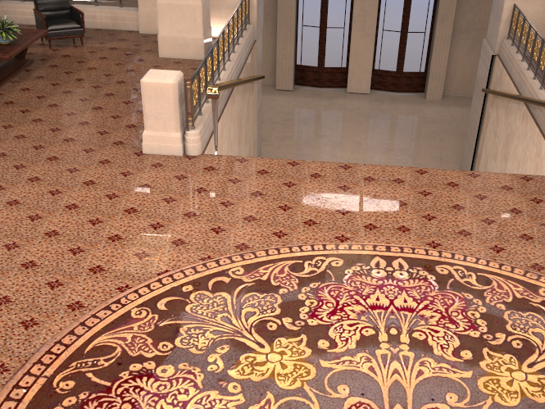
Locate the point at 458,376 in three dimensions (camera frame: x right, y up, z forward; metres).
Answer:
(1.29, -1.18, 4.84)

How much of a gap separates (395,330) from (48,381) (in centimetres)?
249

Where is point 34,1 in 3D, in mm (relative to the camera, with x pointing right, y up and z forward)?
(-3645, 3070, 11877)

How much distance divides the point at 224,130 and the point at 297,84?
11.1m

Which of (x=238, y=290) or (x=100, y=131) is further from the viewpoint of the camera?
(x=100, y=131)

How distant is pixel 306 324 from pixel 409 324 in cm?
78

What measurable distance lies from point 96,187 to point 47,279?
1734mm

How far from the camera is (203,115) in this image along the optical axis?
8.57m

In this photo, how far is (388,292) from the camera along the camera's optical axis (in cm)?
579

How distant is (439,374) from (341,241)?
193 centimetres

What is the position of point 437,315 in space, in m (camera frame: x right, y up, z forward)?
(1.28, -0.85, 5.51)

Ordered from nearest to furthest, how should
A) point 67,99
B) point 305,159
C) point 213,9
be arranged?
point 67,99, point 213,9, point 305,159

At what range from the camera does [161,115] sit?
8.02m

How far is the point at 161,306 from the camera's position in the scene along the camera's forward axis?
5.54m

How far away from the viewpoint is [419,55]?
64.6 feet

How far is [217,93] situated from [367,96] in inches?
495

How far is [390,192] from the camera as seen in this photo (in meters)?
7.47

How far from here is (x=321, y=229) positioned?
6.72 m

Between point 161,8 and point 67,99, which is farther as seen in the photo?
point 161,8

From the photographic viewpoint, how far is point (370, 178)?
776cm

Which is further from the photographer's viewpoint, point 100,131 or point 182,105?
point 100,131

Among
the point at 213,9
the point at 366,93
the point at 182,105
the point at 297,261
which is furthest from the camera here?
the point at 366,93

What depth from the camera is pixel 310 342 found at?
5.17m
